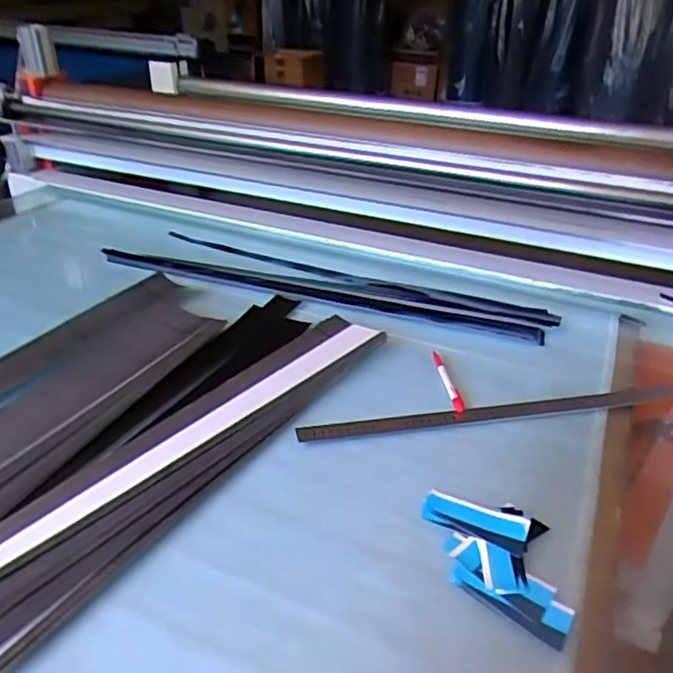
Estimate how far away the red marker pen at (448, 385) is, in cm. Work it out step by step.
Opposite edges: (435, 350), (461, 413)
Real size across the line of sight ≈ 8.9 cm
Apparent size = √((461 - 435)² + (413 - 350)²) = 68 px
Focal length ≈ 630 px
Distance from the camera = focal length × real size / apparent size = 630 × 8.9 / 68 = 82.5 cm
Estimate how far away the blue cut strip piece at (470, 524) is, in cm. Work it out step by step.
Opposite edges: (424, 499), (527, 537)
Real size across the line of sight ≈ 10.5 cm
Apparent size = √((527 - 424)² + (537 - 499)²) = 110 px
Distance from the camera = focal length × real size / apparent size = 630 × 10.5 / 110 = 60.1 cm
